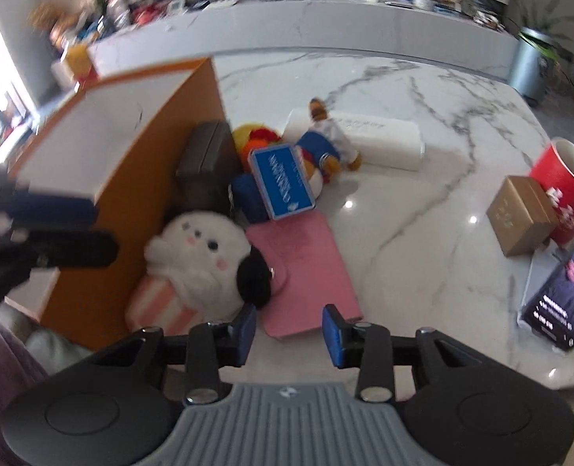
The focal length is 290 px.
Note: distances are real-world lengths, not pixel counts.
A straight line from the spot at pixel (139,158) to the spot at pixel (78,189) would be 24.1 cm long.
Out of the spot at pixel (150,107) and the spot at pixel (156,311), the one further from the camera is the spot at pixel (150,107).
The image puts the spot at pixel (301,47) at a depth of 150.0 cm.
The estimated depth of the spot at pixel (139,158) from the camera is 19.6 cm.
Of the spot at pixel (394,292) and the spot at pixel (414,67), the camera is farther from the spot at pixel (414,67).
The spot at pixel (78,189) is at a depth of 34.5 cm.
